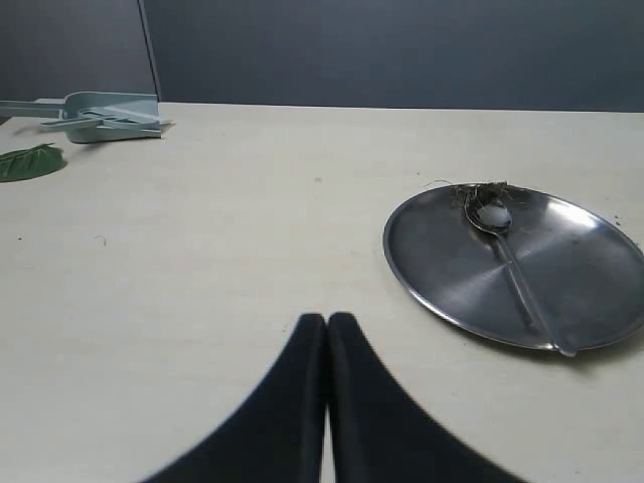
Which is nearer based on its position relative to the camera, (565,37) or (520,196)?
(520,196)

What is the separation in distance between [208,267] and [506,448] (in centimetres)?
24.5

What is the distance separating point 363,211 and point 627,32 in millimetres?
642

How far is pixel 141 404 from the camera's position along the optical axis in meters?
0.30

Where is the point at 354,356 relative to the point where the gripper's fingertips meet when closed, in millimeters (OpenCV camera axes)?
(5, -6, -27)

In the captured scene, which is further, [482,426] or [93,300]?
[93,300]

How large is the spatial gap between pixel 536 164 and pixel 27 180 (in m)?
0.54

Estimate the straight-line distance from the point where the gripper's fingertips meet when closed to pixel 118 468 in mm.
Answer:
206

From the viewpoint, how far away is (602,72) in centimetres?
84.8

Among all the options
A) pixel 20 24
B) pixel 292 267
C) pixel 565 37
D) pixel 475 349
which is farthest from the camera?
pixel 20 24

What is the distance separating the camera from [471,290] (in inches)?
14.73

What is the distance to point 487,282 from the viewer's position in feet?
1.26

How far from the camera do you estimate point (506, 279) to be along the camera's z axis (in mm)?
387

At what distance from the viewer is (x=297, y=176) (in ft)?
1.71

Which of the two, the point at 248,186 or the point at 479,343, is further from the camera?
the point at 248,186

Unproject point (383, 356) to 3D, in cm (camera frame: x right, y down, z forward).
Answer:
(4.2, 9.0, 32.5)

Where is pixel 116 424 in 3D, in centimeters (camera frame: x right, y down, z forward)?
(-11.6, 11.7, 28.5)

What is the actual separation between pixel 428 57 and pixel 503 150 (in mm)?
351

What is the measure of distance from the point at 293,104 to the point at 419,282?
2.063 feet

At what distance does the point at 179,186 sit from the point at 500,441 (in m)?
0.37

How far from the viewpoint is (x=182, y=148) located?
0.57 meters

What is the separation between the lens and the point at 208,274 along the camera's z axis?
0.39 metres

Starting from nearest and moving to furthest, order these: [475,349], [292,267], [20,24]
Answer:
[475,349] < [292,267] < [20,24]

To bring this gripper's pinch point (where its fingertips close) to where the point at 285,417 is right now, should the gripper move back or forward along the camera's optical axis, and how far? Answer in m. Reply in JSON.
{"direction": "back", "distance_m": 0.046}

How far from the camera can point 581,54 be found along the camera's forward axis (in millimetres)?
835

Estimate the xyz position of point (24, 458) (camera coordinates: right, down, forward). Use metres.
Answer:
(-0.159, 0.129, 0.268)

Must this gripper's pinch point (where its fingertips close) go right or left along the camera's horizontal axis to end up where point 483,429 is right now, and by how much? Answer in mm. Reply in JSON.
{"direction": "right", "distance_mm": 91}
